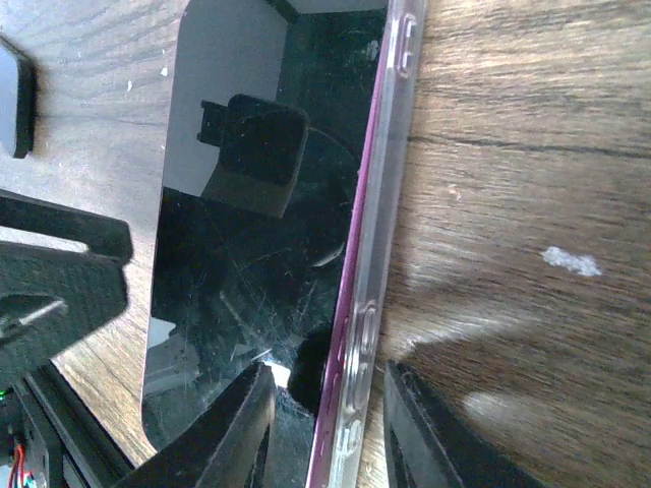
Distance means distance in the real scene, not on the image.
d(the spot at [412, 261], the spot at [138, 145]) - 14.5 centimetres
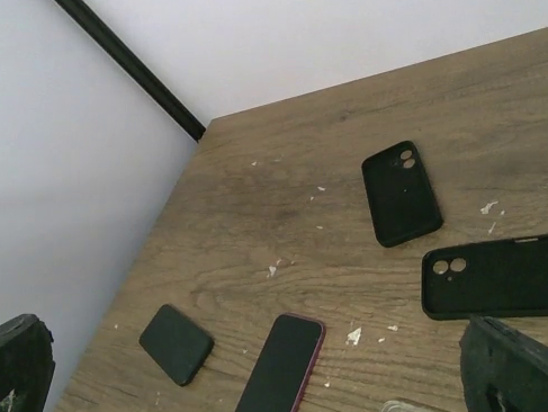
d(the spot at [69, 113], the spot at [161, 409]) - 56.1 centimetres
